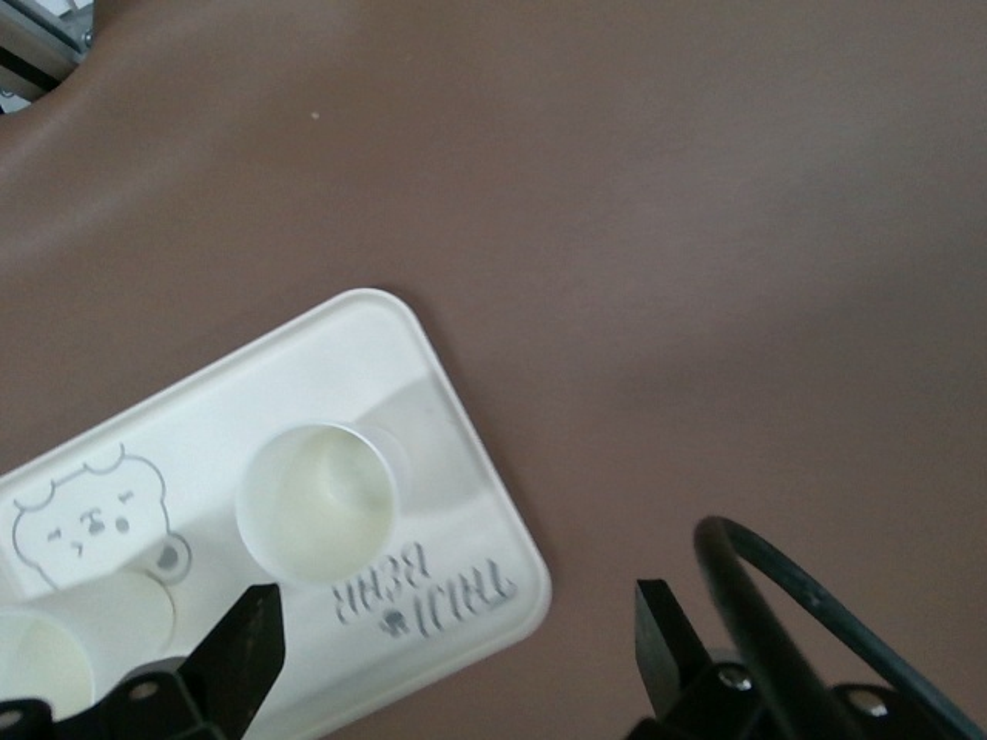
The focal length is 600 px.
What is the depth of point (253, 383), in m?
0.357
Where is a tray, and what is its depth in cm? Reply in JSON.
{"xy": [457, 586], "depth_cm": 35.2}
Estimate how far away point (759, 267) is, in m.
0.339
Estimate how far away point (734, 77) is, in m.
0.339
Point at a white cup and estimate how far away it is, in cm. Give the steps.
Pixel: (316, 497)
Edges: (299, 583), (335, 423)
Size in pixels = √((335 − 299)² + (583 − 423)²) = 164 px
Actual size ≈ 9.1 cm
Distance = focal length × actual size / size in pixels = 600 × 9.1 / 164 = 33.3 cm
